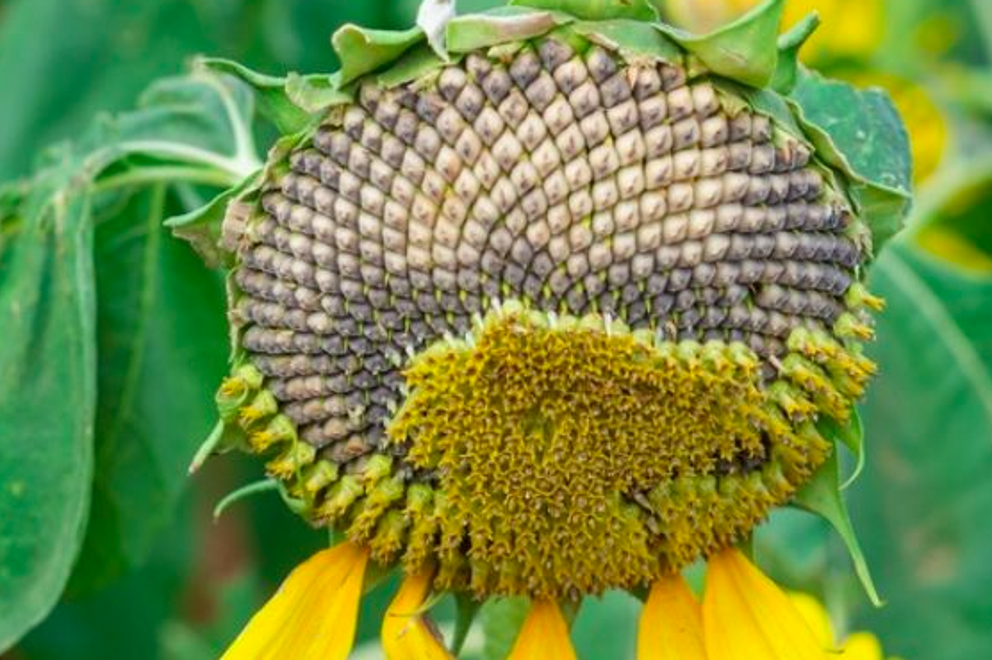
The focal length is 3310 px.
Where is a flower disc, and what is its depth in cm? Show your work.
Pixel: (546, 316)
Edges: (241, 338), (868, 300)
Span in the image = sqrt((868 - 241)**2 + (338 - 300)**2) = 628 px
Physical span ~ 14.3 cm
Distance = focal length * physical span / span in the image = 3310 * 14.3 / 628 = 75.4 cm
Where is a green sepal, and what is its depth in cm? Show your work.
Pixel: (835, 503)
Edges: (818, 423), (875, 605)
Span in the image = sqrt((875 - 818)**2 + (605 - 423)**2) = 191 px
Physical span ~ 4.5 cm
Distance = focal length * physical span / span in the image = 3310 * 4.5 / 191 = 78.0 cm
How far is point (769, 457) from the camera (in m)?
0.769
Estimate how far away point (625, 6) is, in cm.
74.8
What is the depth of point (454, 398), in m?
0.753
